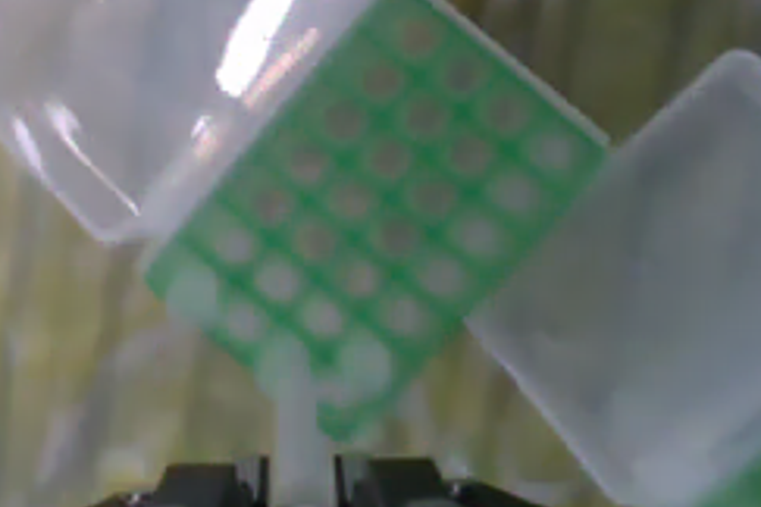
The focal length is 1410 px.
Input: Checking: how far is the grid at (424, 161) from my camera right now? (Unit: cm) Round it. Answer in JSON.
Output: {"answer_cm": 42}
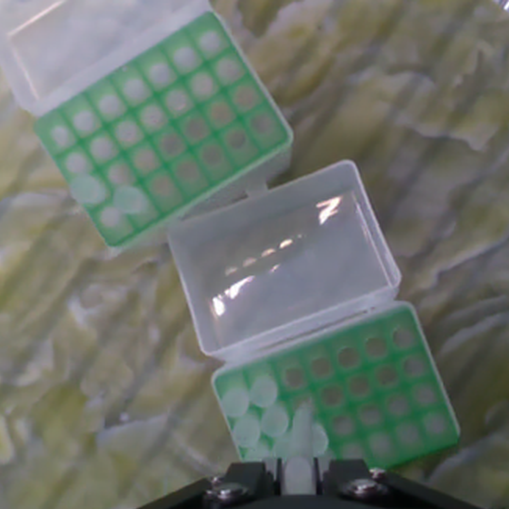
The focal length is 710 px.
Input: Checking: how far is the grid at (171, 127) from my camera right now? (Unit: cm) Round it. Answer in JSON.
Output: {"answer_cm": 40}
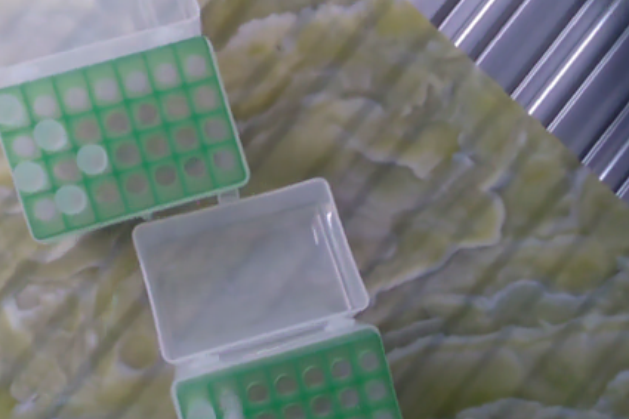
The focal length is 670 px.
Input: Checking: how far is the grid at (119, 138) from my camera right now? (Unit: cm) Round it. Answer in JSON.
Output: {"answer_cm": 36}
